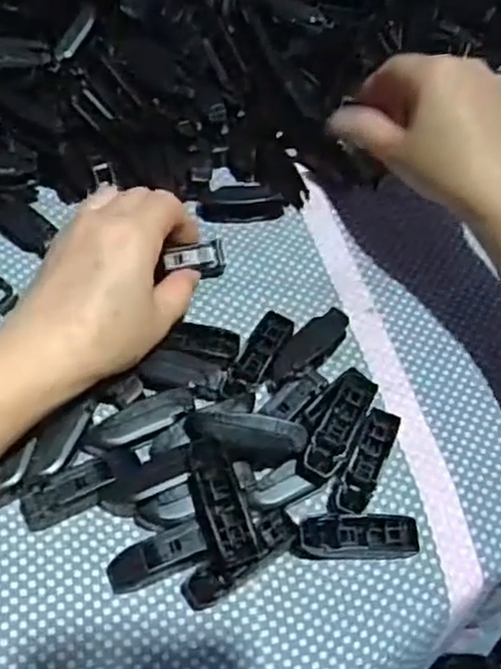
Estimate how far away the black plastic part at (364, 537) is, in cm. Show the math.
Opposite edges: (297, 537), (419, 537)
Real span: about 5.7 cm
Apparent span = 419 - 297 = 122 px
Focal length: about 710 px
Distance from the camera = focal length * real span / apparent span = 710 * 5.7 / 122 = 33.2 cm
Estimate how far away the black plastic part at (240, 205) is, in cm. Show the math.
Opposite edges: (198, 203), (284, 203)
Real span: about 5.2 cm
Apparent span = 284 - 198 = 86 px
Distance from the camera = focal length * real span / apparent span = 710 * 5.2 / 86 = 42.9 cm
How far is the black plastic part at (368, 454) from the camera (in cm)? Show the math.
Opposite edges: (387, 412), (342, 514)
Real span: about 5.5 cm
Apparent span = sqrt((387 - 342)^2 + (514 - 412)^2) = 111 px
Distance from the camera = focal length * real span / apparent span = 710 * 5.5 / 111 = 35.2 cm
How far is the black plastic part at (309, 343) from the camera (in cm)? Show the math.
Opposite edges: (272, 380), (347, 316)
Real span: about 5.3 cm
Apparent span = sqrt((347 - 272)^2 + (380 - 316)^2) = 99 px
Distance from the camera = focal length * real span / apparent span = 710 * 5.3 / 99 = 38.0 cm
